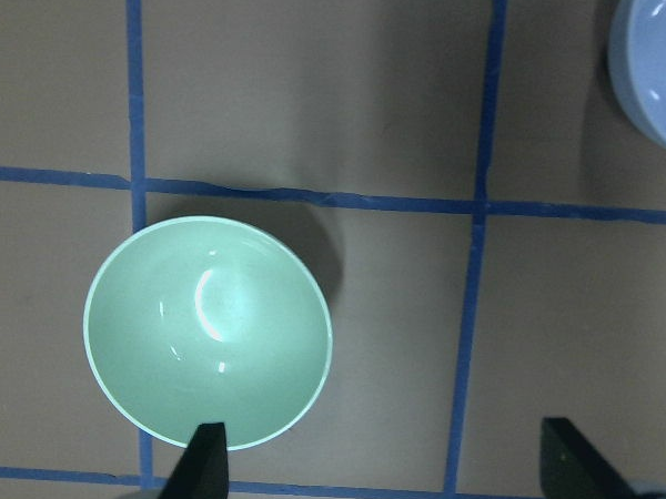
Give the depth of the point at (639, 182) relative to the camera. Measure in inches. 14.2 in
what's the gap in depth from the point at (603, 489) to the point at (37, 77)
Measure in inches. 9.2 in
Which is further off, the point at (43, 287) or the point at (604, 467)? The point at (43, 287)
